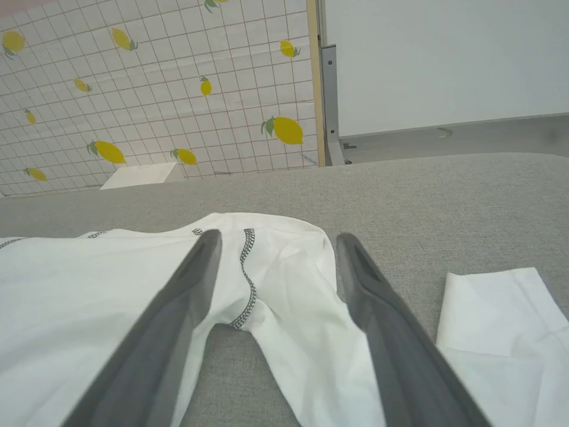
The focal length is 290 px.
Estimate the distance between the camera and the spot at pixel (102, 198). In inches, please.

Around 16 inches.

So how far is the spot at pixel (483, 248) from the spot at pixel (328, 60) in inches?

Estimated: 31 inches.

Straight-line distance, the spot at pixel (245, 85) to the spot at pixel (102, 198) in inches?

approx 20 inches

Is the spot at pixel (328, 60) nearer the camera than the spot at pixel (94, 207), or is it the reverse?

The spot at pixel (94, 207).

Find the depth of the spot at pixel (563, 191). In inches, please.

The depth is 11 inches.

